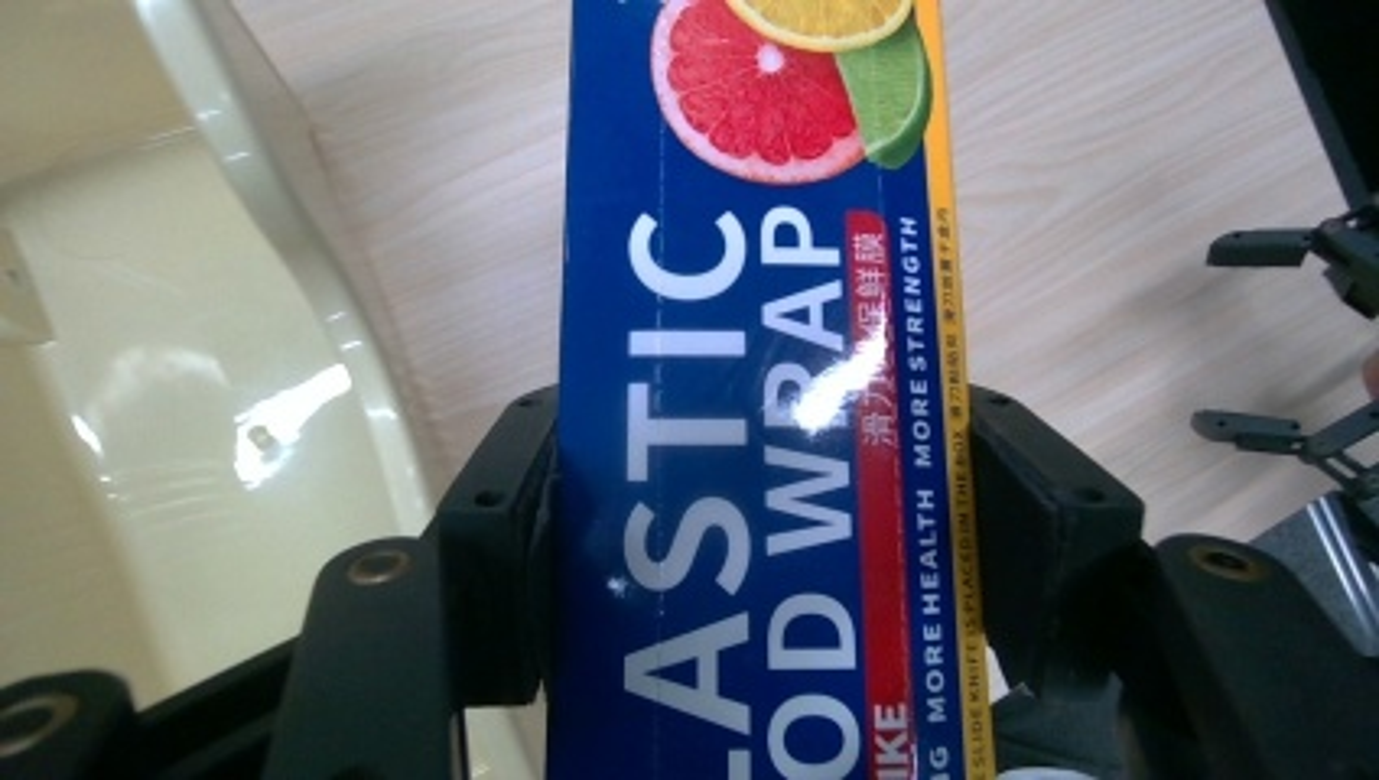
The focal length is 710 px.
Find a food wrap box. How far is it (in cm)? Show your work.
Pixel: (772, 641)
Edges: (561, 390), (964, 390)
Size in pixels = 964 - 561 = 403 px
Real size ≈ 5.1 cm
Distance from the camera = focal length · real size / size in pixels = 710 · 5.1 / 403 = 9.0 cm
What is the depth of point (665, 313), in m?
0.09
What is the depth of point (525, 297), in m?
0.34
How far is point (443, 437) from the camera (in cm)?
33.3
